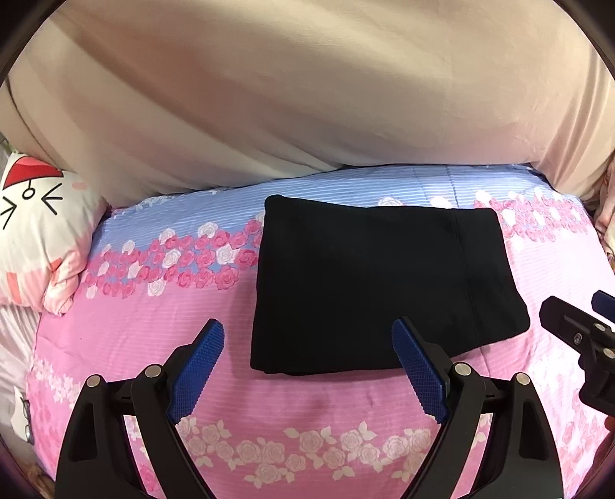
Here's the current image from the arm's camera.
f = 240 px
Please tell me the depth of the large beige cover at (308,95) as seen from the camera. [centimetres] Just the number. 22.9
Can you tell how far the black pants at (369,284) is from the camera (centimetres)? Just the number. 25.4
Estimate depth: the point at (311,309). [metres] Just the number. 0.245
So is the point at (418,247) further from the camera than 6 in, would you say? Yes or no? yes
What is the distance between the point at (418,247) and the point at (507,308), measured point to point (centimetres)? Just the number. 14.7
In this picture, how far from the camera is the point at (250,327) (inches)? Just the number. 10.3
